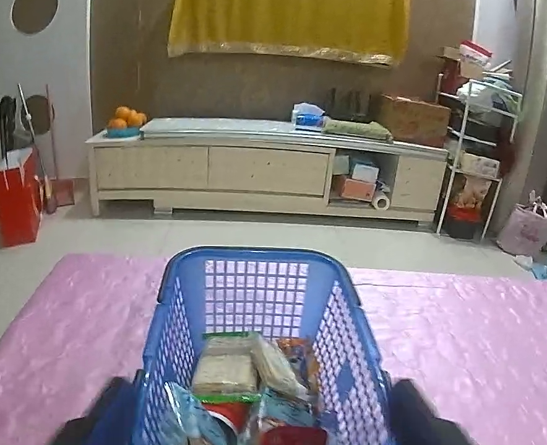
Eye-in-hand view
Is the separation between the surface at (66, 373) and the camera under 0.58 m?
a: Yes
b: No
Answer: a: Yes
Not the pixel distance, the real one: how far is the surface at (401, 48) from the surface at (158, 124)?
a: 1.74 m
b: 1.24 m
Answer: b: 1.24 m
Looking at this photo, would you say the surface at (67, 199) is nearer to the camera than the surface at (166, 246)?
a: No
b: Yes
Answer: a: No
